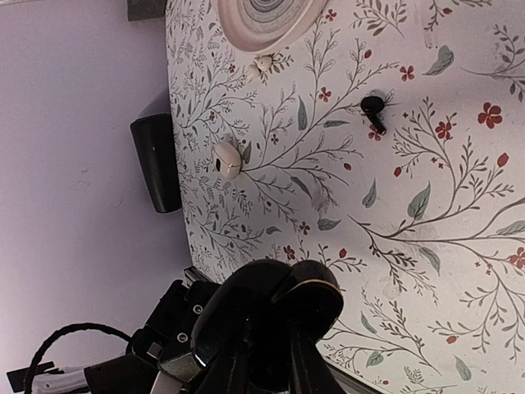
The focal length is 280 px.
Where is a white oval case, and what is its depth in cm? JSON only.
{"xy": [227, 158], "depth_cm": 36.2}
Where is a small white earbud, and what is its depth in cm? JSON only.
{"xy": [262, 62], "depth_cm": 28.1}
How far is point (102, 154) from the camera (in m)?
0.552
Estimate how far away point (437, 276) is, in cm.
18.2
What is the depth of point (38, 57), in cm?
42.4
